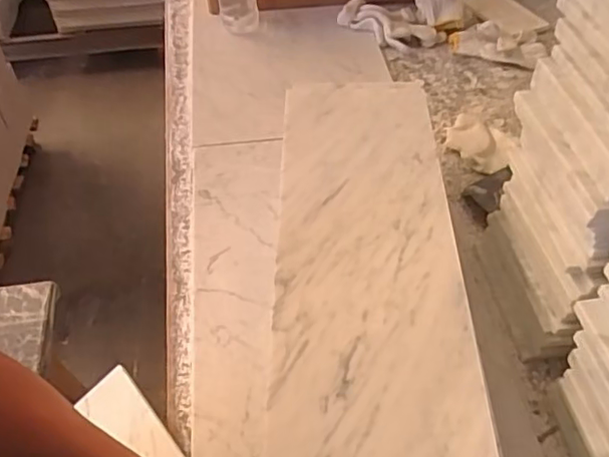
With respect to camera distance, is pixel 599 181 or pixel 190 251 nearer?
pixel 599 181

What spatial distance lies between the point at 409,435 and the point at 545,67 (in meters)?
0.323

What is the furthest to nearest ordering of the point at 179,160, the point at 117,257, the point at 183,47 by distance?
the point at 117,257 > the point at 183,47 > the point at 179,160

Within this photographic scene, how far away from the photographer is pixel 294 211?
50.8 centimetres

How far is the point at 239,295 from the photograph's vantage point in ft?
1.996

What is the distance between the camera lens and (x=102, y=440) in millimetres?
375

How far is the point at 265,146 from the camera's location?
0.769m

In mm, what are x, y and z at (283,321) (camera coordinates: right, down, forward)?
(-17, 71, 434)

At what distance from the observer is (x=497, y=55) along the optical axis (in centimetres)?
90.9

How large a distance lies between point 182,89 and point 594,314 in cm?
66.8

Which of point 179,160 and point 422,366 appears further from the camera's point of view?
point 179,160

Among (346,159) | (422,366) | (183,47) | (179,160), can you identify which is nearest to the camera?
(422,366)

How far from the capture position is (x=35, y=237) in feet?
5.828

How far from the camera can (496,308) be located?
60.5 centimetres

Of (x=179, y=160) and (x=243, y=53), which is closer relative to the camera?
(x=179, y=160)

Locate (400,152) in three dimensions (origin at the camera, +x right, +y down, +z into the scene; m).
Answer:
(0.090, -0.071, 0.564)

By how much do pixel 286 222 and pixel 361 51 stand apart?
0.510 m

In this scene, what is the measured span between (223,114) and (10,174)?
1.152 m

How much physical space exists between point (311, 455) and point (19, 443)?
0.623 ft

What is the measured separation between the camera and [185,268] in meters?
0.649

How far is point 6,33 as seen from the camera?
8.154 feet

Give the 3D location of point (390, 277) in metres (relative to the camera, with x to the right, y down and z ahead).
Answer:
(0.067, 0.040, 0.463)

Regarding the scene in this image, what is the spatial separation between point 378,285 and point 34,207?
65.89 inches
